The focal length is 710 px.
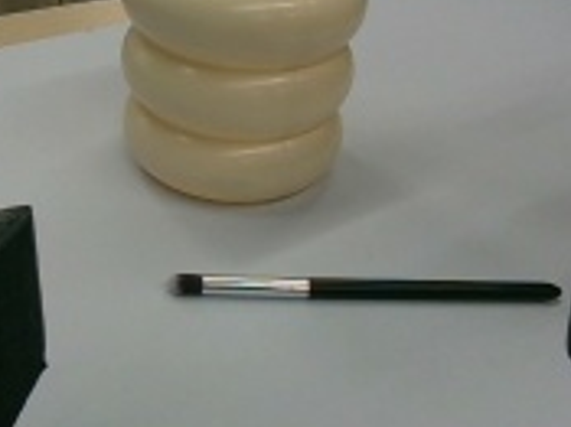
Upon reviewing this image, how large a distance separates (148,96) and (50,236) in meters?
0.073

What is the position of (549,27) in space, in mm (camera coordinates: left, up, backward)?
(-204, 144, -553)

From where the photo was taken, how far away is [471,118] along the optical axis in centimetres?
41.4

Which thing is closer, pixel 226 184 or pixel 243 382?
pixel 243 382

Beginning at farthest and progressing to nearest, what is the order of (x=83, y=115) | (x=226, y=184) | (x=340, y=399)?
(x=83, y=115) → (x=226, y=184) → (x=340, y=399)

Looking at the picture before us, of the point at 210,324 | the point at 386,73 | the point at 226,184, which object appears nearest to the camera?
the point at 210,324

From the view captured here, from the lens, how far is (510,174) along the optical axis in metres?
0.364

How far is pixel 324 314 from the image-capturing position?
27.1cm

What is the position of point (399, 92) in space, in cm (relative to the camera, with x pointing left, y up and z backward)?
(-6.9, 7.4, -43.6)

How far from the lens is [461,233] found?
320mm

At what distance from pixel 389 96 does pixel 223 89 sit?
17.9 cm

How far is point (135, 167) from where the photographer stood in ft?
1.136

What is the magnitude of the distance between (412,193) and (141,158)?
129 mm

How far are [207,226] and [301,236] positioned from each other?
4.1cm

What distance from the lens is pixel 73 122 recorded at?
1.248 ft

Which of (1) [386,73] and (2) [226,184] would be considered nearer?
(2) [226,184]

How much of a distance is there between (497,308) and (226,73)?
14.0 centimetres

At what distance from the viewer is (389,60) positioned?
477mm

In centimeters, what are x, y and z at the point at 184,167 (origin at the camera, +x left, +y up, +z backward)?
(4.3, 2.0, -30.1)

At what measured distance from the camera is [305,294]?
27.7cm

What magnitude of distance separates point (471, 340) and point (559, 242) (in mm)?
83

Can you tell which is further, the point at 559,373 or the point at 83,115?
the point at 83,115

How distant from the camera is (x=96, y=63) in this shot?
0.448 meters
